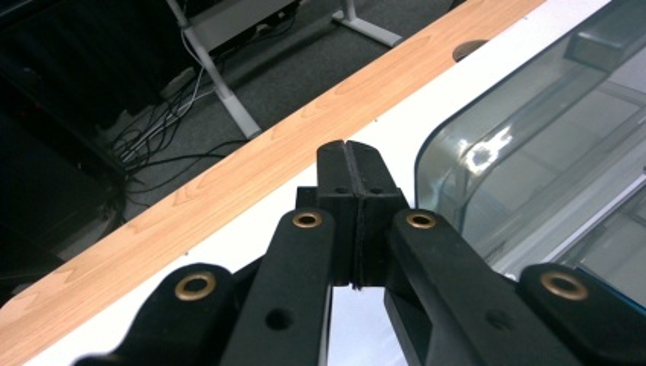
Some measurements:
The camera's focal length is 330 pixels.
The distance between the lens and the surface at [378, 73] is 37.9 centimeters.
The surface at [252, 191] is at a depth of 31.9 centimeters.
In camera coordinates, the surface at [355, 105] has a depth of 35.6 centimeters.
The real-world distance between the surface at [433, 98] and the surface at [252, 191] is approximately 19.1 centimeters.
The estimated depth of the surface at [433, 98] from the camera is 30.3 centimeters.
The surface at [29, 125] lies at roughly 100.7 centimeters from the camera.
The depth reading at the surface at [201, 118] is 158.3 centimeters.
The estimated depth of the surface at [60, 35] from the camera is 140.2 centimeters.
